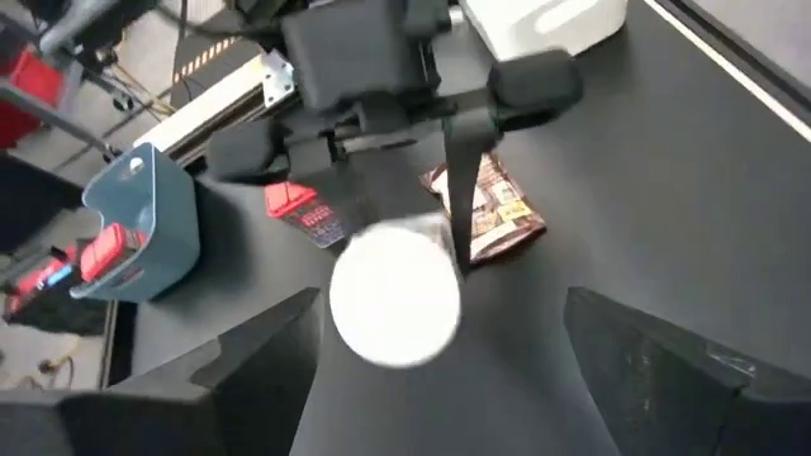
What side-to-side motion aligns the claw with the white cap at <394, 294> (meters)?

0.015 meters left.

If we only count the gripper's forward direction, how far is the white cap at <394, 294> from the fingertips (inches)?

1.0 inches.

